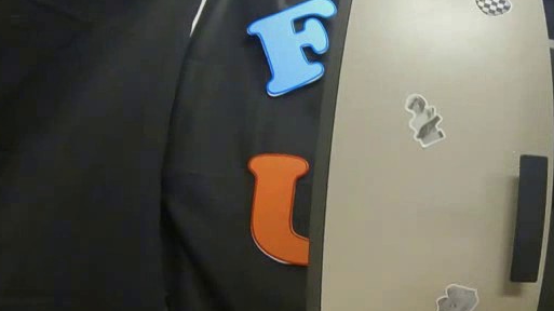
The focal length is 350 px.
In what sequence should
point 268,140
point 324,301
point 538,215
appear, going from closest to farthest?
point 538,215 → point 324,301 → point 268,140

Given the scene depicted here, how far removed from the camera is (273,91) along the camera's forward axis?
0.899m

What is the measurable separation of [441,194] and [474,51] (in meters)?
0.189

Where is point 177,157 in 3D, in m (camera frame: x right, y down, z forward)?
(-0.266, -0.002, 0.891)

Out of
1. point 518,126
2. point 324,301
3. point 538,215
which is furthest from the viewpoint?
point 324,301

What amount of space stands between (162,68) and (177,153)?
0.832ft

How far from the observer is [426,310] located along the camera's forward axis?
0.999 ft

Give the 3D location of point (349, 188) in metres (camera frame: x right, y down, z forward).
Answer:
(0.074, 0.039, 0.349)

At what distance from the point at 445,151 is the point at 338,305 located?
221mm

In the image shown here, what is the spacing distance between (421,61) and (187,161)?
68.2 cm

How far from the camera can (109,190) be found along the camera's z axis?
72.3 cm

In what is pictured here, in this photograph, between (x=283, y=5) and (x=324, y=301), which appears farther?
(x=283, y=5)

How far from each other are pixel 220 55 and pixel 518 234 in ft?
2.931

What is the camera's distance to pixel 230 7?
0.989 m

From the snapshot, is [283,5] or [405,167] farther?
[283,5]

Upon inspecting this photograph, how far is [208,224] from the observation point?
0.857 m

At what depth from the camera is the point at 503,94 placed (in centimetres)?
30.4

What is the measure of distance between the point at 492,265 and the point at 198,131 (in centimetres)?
77.9

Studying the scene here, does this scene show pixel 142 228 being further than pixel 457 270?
Yes

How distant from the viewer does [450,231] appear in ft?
1.006

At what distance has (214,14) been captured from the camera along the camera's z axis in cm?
98.0

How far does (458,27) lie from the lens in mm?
334

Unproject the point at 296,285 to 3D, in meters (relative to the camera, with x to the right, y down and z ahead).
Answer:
(0.032, 0.352, 0.782)
